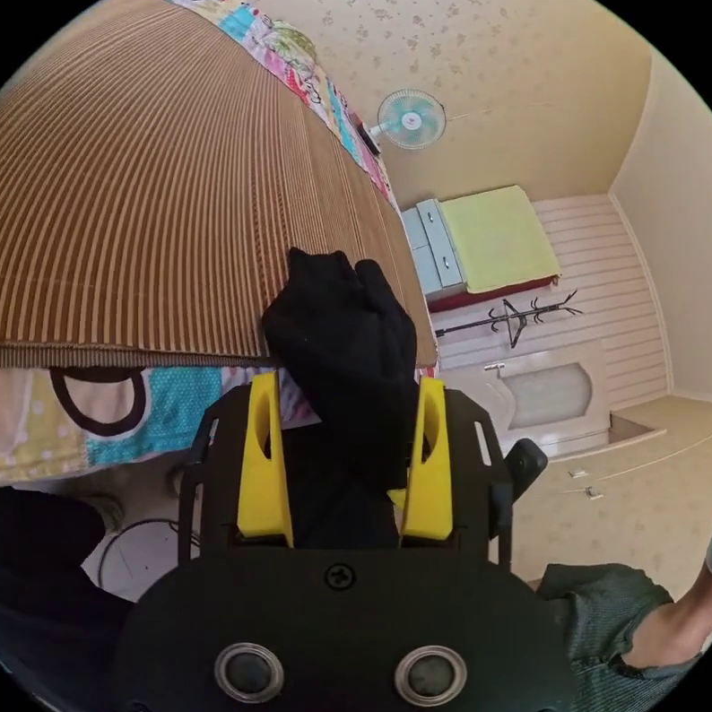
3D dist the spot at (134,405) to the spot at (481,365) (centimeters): 270
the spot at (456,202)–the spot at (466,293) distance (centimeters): 97
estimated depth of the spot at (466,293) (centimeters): 225
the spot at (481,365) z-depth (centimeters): 242
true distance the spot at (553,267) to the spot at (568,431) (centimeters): 163
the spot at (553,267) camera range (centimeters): 186
